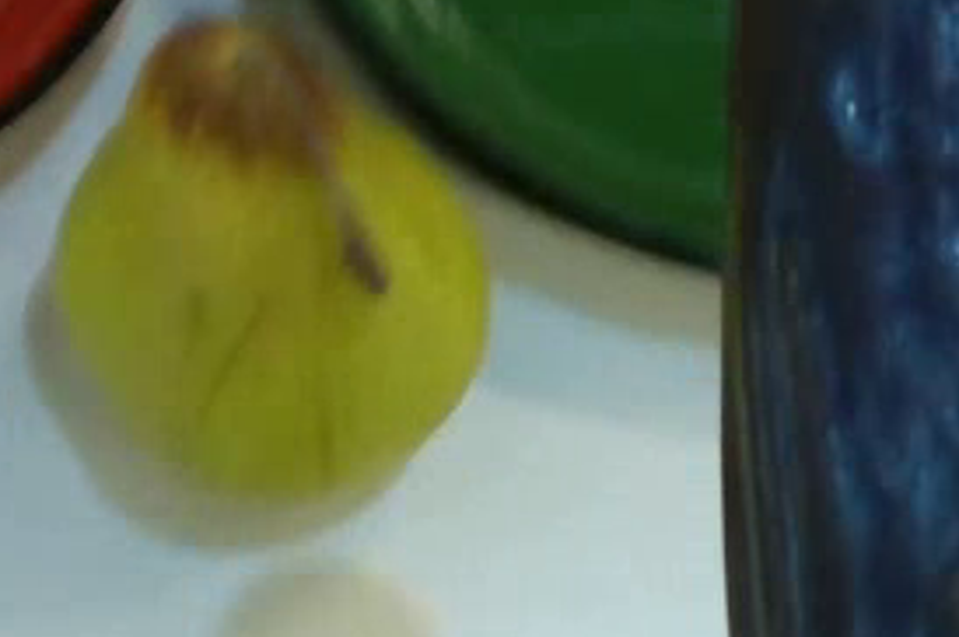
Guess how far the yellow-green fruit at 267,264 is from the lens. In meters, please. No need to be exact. 0.35m.
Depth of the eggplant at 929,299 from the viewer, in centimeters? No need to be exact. 16cm.
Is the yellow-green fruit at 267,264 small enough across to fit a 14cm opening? Yes.
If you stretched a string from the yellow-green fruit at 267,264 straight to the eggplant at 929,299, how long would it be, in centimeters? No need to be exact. 21cm.
